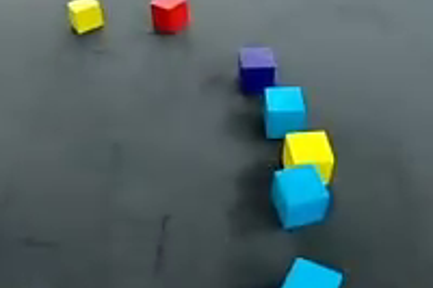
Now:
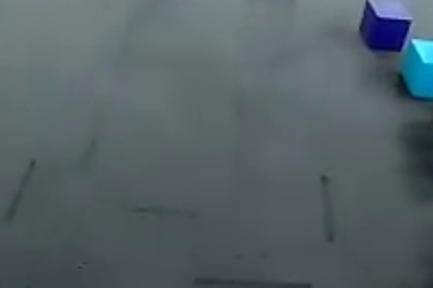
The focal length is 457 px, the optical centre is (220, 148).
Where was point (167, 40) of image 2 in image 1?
[74, 101]
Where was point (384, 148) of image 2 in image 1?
[224, 188]
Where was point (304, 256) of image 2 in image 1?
[135, 277]
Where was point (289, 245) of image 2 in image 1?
[126, 269]
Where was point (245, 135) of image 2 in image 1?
[113, 183]
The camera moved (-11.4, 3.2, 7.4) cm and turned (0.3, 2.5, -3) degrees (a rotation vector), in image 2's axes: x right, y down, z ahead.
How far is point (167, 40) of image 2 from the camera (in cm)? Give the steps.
Match in image 1: (74, 101)
Lens distortion: too large to triangulate
Depth ≈ 33.4 cm
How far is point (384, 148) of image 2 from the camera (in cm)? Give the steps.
Match in image 1: (224, 188)
Lens distortion: too large to triangulate
Depth ≈ 26.7 cm
